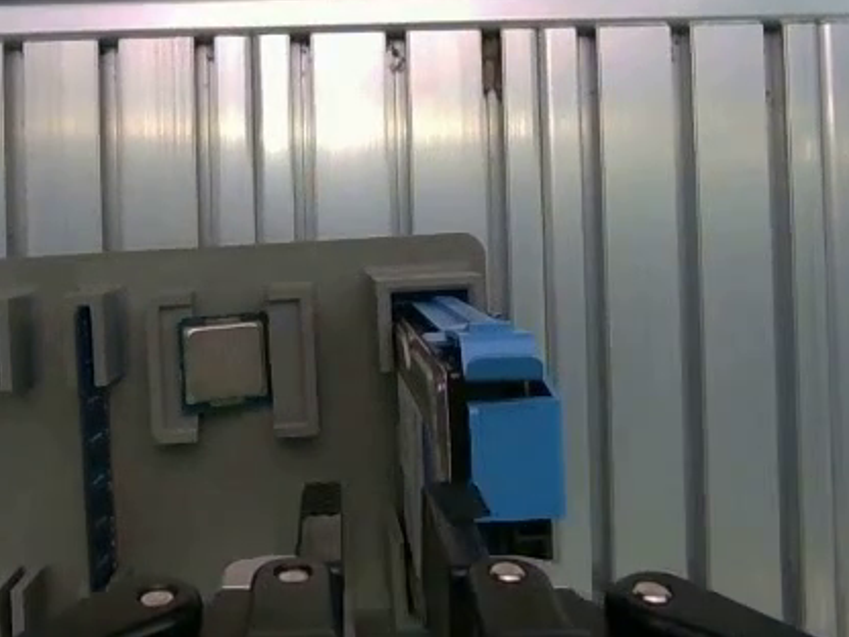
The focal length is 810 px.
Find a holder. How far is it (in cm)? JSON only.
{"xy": [219, 495], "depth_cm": 32.4}
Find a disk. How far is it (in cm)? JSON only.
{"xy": [492, 415], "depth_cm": 17.6}
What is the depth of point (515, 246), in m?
0.337
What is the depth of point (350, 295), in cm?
32.5
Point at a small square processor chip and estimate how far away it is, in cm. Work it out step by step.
Location: (227, 364)
Endpoints: (222, 317), (227, 404)
Size in pixels = √((227 - 222)² + (404 - 317)²) = 87 px
True size ≈ 3.4 cm
Distance from the camera = focal length × true size / size in pixels = 810 × 3.4 / 87 = 31.7 cm
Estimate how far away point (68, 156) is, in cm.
33.7
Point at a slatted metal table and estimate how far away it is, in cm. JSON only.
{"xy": [707, 325], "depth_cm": 33.8}
